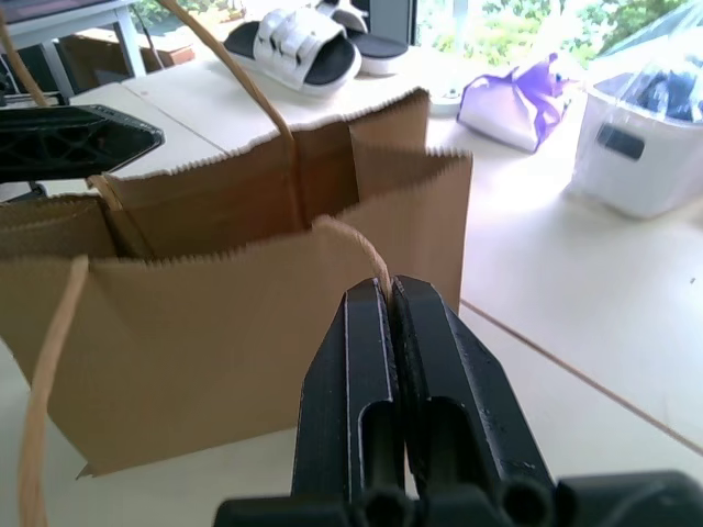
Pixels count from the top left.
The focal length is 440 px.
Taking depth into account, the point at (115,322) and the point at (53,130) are 8cm apart.
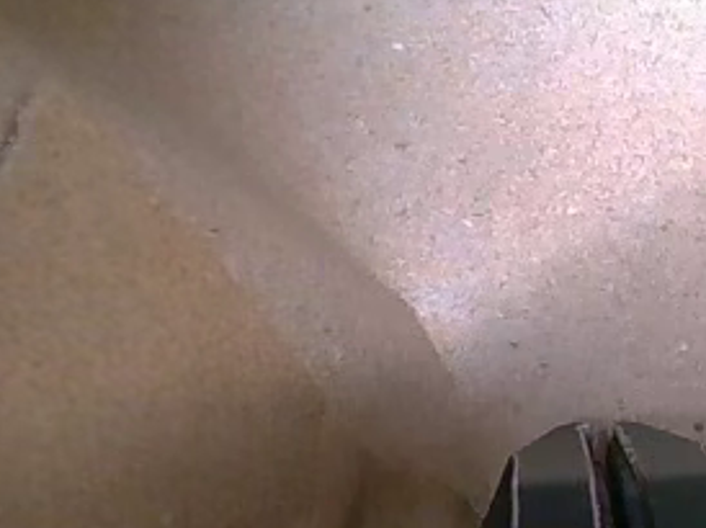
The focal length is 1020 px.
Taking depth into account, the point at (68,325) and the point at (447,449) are 4cm apart.
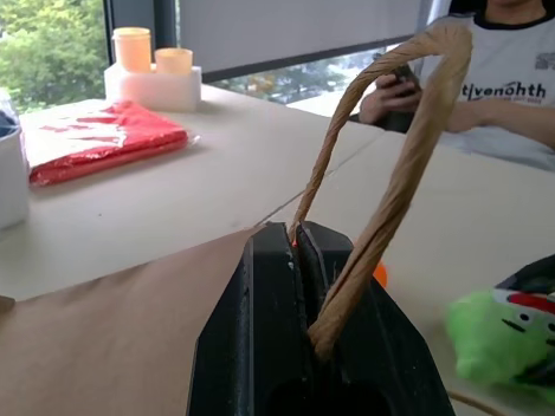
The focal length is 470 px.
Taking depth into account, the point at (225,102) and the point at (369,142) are 26cm apart.
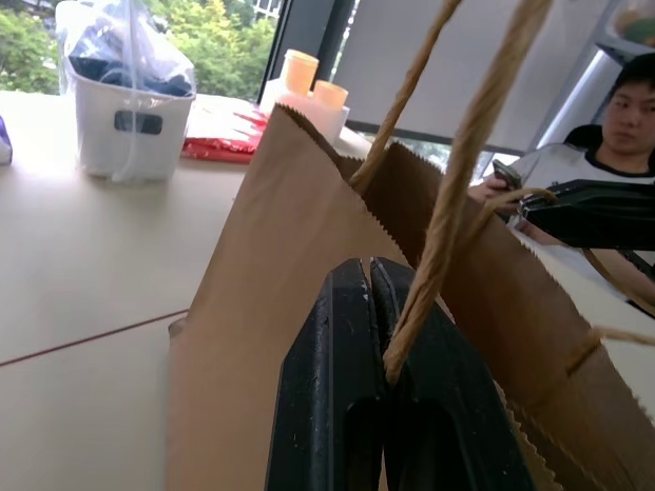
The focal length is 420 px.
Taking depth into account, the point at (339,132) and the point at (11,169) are 51cm apart.
